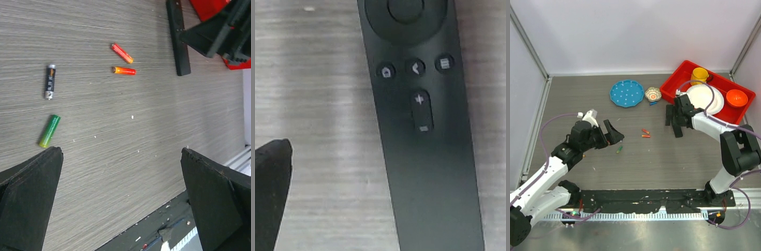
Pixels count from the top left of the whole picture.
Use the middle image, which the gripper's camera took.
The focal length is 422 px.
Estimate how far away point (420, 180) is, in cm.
17.9
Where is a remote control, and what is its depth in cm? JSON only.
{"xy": [414, 81], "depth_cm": 17.0}
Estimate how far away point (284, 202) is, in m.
0.14
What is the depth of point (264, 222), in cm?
12.5
